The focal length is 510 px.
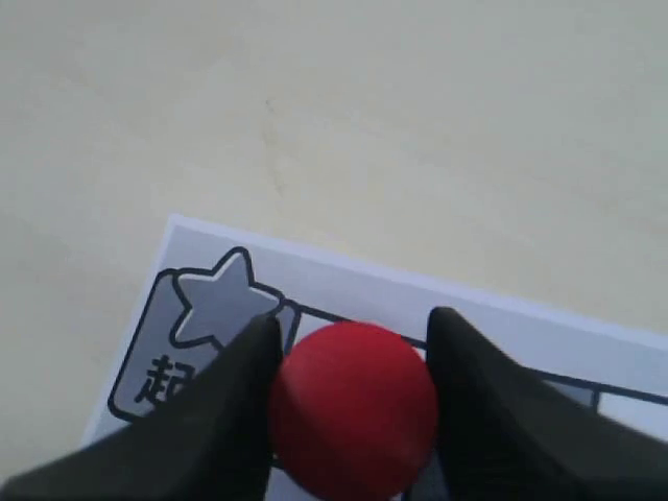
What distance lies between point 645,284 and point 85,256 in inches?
7.41

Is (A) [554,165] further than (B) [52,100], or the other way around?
(B) [52,100]

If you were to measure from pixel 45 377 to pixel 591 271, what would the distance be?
0.183m

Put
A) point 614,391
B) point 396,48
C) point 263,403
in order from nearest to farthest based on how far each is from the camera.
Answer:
point 263,403 → point 614,391 → point 396,48

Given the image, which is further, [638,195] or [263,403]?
[638,195]

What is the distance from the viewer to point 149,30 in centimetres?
21.2

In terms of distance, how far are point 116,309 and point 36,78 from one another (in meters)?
0.106

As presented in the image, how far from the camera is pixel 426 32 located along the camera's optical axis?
197 mm

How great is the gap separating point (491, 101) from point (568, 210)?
4.7 centimetres

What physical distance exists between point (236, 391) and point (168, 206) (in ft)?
0.396

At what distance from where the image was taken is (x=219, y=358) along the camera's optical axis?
95 mm

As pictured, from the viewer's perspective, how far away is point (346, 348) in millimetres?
101

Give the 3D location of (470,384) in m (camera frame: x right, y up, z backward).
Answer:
(0.023, -0.025, -0.085)

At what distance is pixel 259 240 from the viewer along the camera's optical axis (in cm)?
18.0

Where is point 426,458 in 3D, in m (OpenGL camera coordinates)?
(0.017, -0.043, -0.097)

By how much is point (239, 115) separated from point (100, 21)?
78mm

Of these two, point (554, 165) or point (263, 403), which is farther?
point (554, 165)

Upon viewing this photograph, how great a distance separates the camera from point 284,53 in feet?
0.661

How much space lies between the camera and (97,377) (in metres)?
0.174

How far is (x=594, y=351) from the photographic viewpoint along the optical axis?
158mm

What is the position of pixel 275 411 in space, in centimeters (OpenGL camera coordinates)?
(-1.1, -3.5, -10.0)

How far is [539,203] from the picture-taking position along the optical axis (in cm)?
17.3

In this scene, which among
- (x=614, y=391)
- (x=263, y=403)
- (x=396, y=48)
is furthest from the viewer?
(x=396, y=48)
